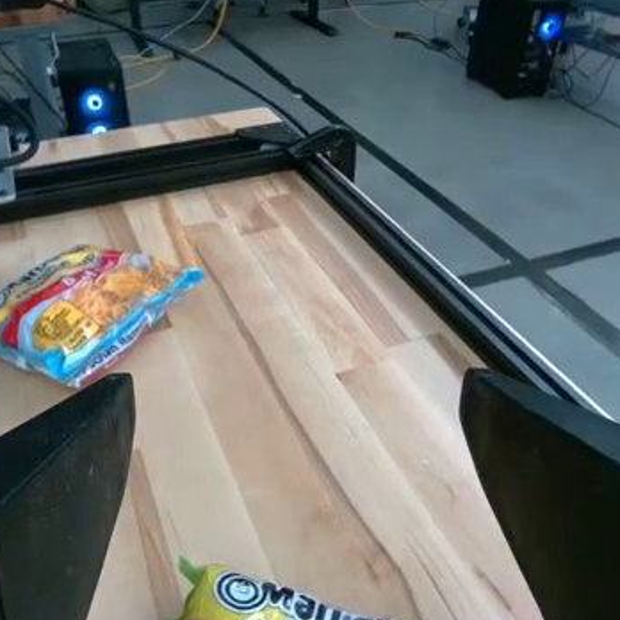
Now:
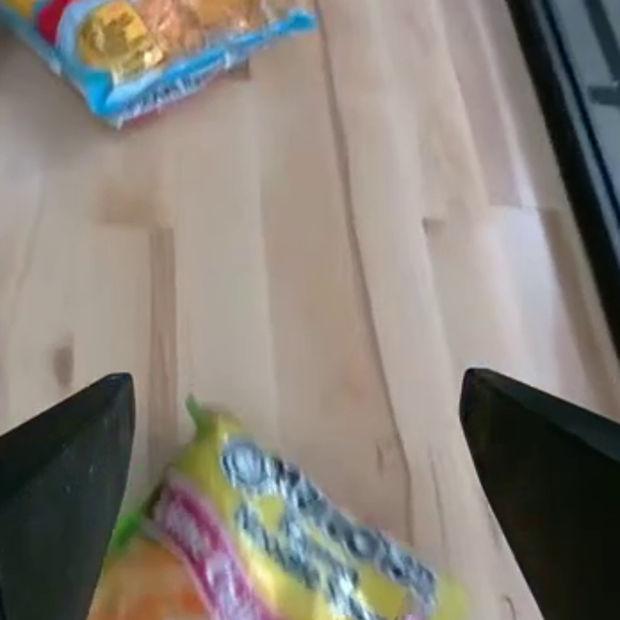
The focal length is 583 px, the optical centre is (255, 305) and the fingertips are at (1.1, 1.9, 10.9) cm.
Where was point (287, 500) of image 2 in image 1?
[286, 612]
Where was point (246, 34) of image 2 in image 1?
[157, 295]
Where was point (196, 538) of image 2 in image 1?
out of view
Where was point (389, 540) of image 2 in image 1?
out of view
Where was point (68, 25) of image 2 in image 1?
[25, 330]
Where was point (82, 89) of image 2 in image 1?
[44, 369]
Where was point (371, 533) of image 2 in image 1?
out of view
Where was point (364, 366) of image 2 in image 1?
[328, 497]
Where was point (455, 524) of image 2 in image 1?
[464, 608]
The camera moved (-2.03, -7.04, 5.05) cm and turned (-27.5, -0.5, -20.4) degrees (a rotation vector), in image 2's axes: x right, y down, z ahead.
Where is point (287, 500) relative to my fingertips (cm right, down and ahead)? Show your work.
Match in image 1: (286, 612)
Lens distortion: small
Without the rotation = (286, 612) rotated by (27.5, 0.5, 20.4) degrees = (237, 306)
Shift in y = 306 − 500 = -194 px
Pixels from centre = 306 − 305 = 1 px
Depth = (focal length × move down − pixels from centre × move ahead) ÷ shift = (583 × (-7.04) − 1 × 5.05) ÷ (-194) = (-4104.32 − 5.05) ÷ (-194) = -4109.37 ÷ (-194) = 21.2 cm
Right of the camera = (x − centre x) × depth ÷ focal length = (287 − 255) × 21.2 ÷ 583 = 1.2 cm
Down from the camera = (y − centre y) × depth ÷ focal length = (500 − 305) × 21.2 ÷ 583 = 7.1 cm
Offset = (right, down, depth) − fingertips = (1.2, 7.1, 21.2) − (1.1, 1.9, 10.9) = (0.1, 5.2, 10.3) cm
Is that point where the fingertips would close? no
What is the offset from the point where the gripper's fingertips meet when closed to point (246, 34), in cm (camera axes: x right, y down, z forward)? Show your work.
Match in image 1: (157, 295)
Lens distortion: small
Without the rotation = (157, 295) rotated by (27.5, 0.5, 20.4) degrees = (214, -45)
Shift in y = -45 − 34 = -79 px
Pixels from centre = -45 − 305 = -350 px
Depth = (focal length × move down − pixels from centre × move ahead) ÷ shift = (583 × (-7.04) − (-350) × 5.05) ÷ (-79) = (-4104.32 − (-1767.5)) ÷ (-79) = -2336.82 ÷ (-79) = 29.6 cm
Right of the camera = (x − centre x) × depth ÷ focal length = (246 − 255) × 29.6 ÷ 583 = -0.5 cm
Down from the camera = (y − centre y) × depth ÷ focal length = (34 − 305) × 29.6 ÷ 583 = -13.8 cm
Offset = (right, down, depth) − fingertips = (-0.5, -13.8, 29.6) − (1.1, 1.9, 10.9) = (-1.6, -15.7, 18.7) cm
Is that point where the fingertips would close? no
